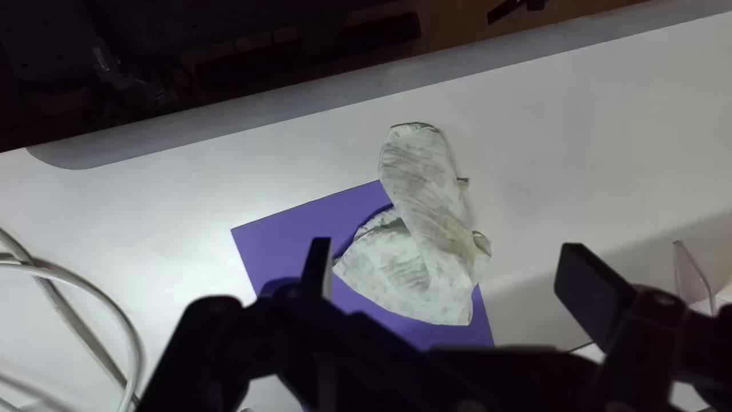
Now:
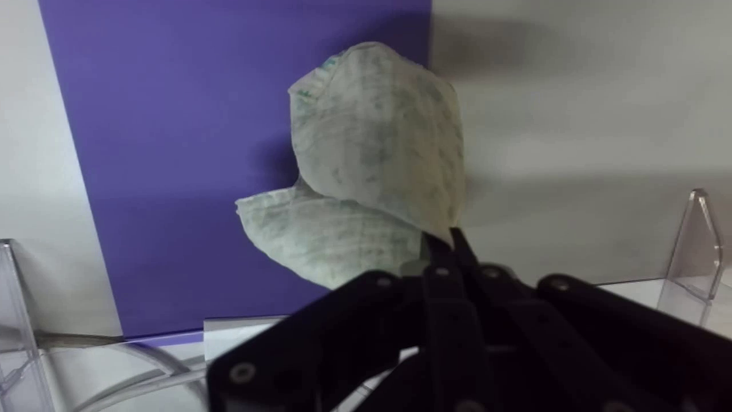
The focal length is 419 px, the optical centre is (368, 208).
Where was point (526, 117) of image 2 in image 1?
[536, 237]
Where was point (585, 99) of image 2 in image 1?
[572, 214]
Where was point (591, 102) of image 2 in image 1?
[576, 214]
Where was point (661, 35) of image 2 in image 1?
[606, 161]
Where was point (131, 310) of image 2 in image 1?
out of view
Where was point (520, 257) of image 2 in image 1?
[566, 324]
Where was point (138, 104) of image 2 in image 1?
hidden
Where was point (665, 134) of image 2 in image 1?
[636, 215]
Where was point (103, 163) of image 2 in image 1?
hidden
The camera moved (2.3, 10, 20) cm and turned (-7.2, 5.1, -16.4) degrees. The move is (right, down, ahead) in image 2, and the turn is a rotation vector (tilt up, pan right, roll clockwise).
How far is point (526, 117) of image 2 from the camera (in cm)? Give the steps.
Same point in image 1: (536, 237)
Lens distortion: small
Without the rotation = (536, 237) rotated by (7.2, -5.1, 16.4) degrees = (487, 224)
Disparity in y = 224 − 117 = 107 px
Pixels from centre = 224 − 208 = 16 px
Depth = (focal length × move down − pixels from centre × move ahead) ÷ disparity = (419 × 10 − 16 × 20) ÷ 107 = (4190 − 320) ÷ 107 = 3870 ÷ 107 = 36.2 cm
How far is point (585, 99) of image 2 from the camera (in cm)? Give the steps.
Same point in image 1: (572, 214)
Lens distortion: small
Without the rotation = (572, 214) rotated by (7.2, -5.1, 16.4) degrees = (526, 213)
Disparity in y = 213 − 99 = 114 px
Pixels from centre = 213 − 208 = 5 px
Depth = (focal length × move down − pixels from centre × move ahead) ÷ disparity = (419 × 10 − 5 × 20) ÷ 114 = (4190 − 100) ÷ 114 = 4090 ÷ 114 = 35.9 cm
